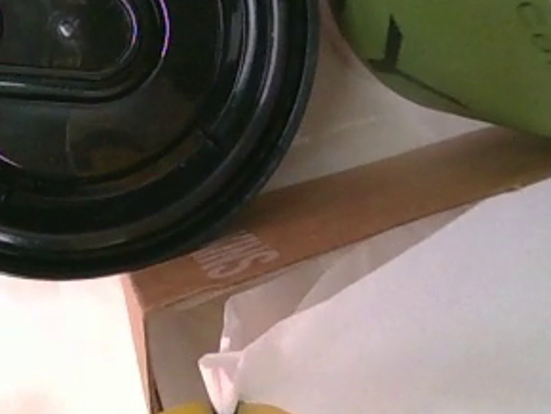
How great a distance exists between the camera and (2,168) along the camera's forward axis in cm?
14.4

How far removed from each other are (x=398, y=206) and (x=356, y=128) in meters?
0.037

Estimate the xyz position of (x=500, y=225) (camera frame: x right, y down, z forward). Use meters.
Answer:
(0.057, 0.004, 0.195)

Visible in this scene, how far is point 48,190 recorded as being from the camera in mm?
146

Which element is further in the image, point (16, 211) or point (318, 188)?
point (318, 188)

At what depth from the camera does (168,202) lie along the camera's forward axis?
0.143 m

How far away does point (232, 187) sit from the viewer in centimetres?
14.5

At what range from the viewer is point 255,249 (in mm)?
142

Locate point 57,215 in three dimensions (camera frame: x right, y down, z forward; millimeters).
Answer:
(-42, 2, 142)

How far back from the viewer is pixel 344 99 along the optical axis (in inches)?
7.02

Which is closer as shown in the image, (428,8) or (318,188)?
(428,8)

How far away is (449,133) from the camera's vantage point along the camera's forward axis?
0.612 feet

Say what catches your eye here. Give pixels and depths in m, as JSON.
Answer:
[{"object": "brown cardboard sleeve", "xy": [375, 206], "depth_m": 0.151}, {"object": "white napkin", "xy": [527, 367], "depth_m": 0.204}]

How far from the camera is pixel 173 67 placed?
149 millimetres

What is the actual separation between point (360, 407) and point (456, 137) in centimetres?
7.1

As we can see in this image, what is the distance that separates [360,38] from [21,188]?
0.246 feet

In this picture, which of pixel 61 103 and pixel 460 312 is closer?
pixel 61 103
